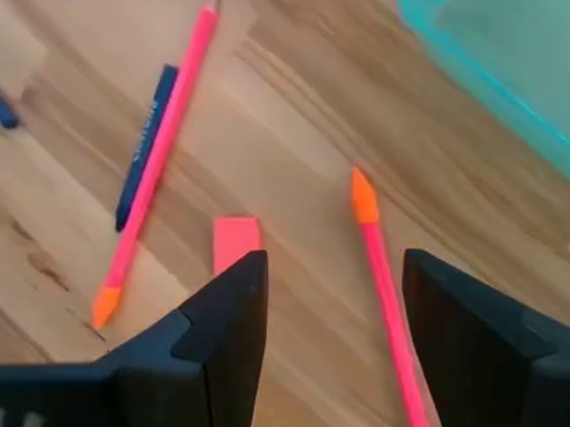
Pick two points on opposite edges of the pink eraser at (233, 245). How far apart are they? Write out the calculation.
Physical size ≈ 2.6 cm
Edges: (212, 245), (263, 245)
Size in pixels = 263 - 212 = 51 px
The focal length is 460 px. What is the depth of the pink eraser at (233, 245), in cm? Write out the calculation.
Depth = focal length × physical size / size in pixels = 460 × 2.6 / 51 = 23.5 cm
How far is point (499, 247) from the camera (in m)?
0.19
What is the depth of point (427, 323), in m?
0.09
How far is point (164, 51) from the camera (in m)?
0.23
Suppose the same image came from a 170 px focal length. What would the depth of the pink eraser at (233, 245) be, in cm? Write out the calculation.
Depth = focal length × physical size / size in pixels = 170 × 2.6 / 51 = 8.7 cm
